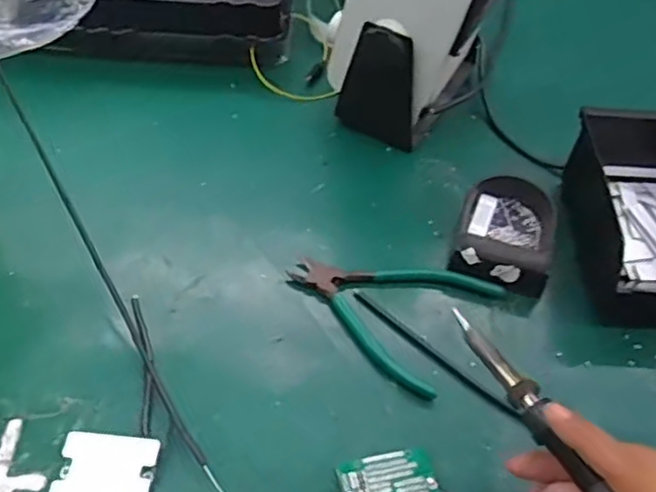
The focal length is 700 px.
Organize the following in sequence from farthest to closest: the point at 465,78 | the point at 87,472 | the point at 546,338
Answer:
the point at 465,78 → the point at 546,338 → the point at 87,472

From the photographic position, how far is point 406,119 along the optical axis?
60.6 centimetres

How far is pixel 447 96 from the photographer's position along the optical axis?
68.0 centimetres

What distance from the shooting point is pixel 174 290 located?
53.3 centimetres

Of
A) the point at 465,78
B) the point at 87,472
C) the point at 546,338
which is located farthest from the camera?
the point at 465,78

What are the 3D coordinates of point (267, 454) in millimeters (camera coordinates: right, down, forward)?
(-40, 139, 463)

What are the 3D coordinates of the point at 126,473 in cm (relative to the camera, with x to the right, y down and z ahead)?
(-12.8, 14.4, 43.8)

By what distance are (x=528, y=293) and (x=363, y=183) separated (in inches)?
6.68

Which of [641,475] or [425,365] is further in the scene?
[425,365]

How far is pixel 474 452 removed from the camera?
468 millimetres

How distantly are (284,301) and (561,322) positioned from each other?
21.4 centimetres

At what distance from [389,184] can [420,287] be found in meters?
0.112

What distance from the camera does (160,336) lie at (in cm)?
50.3

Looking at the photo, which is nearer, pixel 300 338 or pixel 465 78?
pixel 300 338

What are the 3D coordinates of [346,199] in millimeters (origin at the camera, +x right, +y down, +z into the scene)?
(16, -41, 605)

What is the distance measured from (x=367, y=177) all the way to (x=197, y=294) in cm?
18.8

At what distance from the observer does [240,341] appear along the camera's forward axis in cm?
51.3

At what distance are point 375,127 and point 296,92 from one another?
104mm

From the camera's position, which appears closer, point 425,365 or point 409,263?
point 425,365

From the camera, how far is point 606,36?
87.5 centimetres

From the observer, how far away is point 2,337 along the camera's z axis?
49.8cm

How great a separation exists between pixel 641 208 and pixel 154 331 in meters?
0.406

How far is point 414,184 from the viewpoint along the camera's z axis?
2.014 ft
